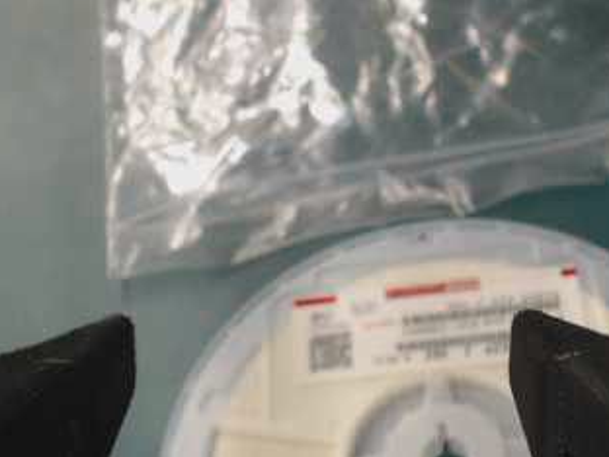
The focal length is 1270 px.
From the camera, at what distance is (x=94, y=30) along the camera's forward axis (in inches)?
20.23

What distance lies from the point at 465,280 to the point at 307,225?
6.2 cm

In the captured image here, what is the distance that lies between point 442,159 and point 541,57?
0.183 ft

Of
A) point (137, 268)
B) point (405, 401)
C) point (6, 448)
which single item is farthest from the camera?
point (137, 268)

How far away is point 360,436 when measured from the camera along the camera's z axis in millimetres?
376

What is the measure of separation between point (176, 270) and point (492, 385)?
120 mm

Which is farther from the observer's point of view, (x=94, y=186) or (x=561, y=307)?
(x=94, y=186)

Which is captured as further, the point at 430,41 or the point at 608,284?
the point at 430,41

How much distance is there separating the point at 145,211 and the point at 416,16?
0.126 metres

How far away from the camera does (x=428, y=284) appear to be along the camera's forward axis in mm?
403

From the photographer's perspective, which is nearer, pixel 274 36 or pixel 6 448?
pixel 6 448

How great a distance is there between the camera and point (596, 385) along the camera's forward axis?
0.376ft

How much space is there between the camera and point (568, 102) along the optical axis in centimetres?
44.2

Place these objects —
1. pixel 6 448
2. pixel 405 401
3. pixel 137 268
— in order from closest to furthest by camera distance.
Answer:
pixel 6 448, pixel 405 401, pixel 137 268

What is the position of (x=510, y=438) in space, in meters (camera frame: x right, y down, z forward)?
(0.060, 0.061, 0.366)

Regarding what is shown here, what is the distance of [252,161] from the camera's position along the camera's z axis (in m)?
0.454

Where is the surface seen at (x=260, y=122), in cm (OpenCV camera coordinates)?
(-1.6, -3.9, 46.4)

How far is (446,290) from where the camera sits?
40.0cm

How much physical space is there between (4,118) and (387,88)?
150 mm

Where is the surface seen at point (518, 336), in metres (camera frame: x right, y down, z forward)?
(0.025, 0.013, 0.146)

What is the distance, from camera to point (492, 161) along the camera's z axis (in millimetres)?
434

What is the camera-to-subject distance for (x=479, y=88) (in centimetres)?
45.3

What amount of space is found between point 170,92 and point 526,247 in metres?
0.155
